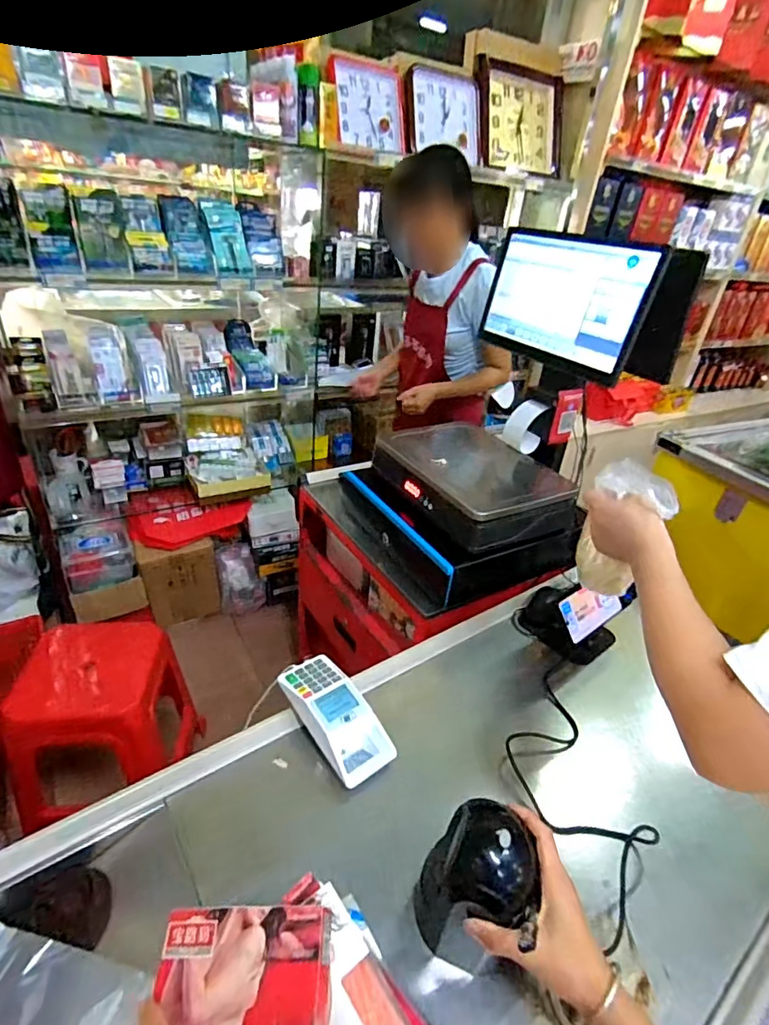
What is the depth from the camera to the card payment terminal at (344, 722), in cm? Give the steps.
Edge pixels: (300, 663), (376, 774)
Physical span across the view ~ 18.5 cm
Span in the image = sqrt((376 - 300)**2 + (774 - 663)**2) = 135 px
Focal length ~ 500 px
Depth = focal length * physical span / span in the image = 500 * 18.5 / 135 = 68.5 cm
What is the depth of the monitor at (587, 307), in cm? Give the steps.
Edge pixels: (493, 278), (643, 320)
Physical span across the view ~ 30.7 cm
Span in the image = sqrt((643 - 493)**2 + (320 - 278)**2) = 156 px
Depth = focal length * physical span / span in the image = 500 * 30.7 / 156 = 98.4 cm
